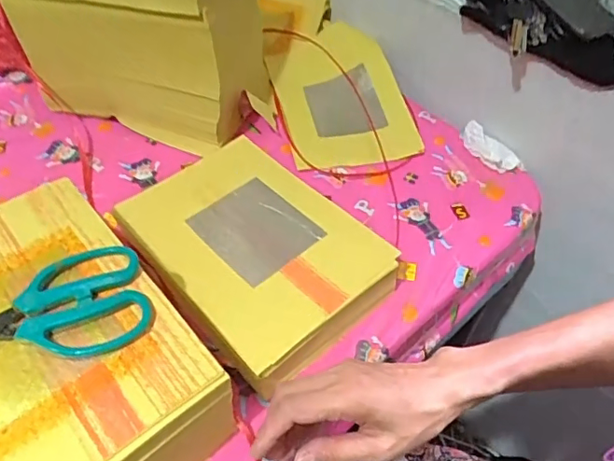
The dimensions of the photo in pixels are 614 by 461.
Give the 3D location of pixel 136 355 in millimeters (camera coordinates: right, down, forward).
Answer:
(-115, 84, 370)

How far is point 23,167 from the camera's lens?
0.621 metres

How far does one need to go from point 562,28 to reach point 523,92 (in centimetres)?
7.5

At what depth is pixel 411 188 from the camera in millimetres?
606

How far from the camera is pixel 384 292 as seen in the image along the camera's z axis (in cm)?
49.0

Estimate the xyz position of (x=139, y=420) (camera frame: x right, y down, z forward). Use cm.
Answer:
(-10.4, 11.8, 34.0)

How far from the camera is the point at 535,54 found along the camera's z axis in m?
0.544

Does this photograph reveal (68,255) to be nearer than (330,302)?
Yes

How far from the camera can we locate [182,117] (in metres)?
0.625

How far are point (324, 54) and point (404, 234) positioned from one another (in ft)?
1.114

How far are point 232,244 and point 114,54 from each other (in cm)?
24.9

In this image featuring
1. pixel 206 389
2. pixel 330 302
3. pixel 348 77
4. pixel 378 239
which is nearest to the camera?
pixel 206 389

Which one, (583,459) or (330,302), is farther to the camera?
(583,459)

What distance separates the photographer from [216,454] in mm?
425

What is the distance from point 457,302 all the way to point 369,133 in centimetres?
23.4

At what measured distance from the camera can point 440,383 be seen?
38.0 cm

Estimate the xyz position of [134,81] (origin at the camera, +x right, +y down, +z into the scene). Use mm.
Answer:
(-192, -167, 605)

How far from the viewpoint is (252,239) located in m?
0.534

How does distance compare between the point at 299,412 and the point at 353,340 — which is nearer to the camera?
the point at 299,412

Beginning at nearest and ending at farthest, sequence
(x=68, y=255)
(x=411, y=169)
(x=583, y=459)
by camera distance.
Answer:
(x=68, y=255) < (x=411, y=169) < (x=583, y=459)

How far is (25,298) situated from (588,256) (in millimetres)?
570

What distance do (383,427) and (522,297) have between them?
446 millimetres

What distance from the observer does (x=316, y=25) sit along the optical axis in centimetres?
83.9
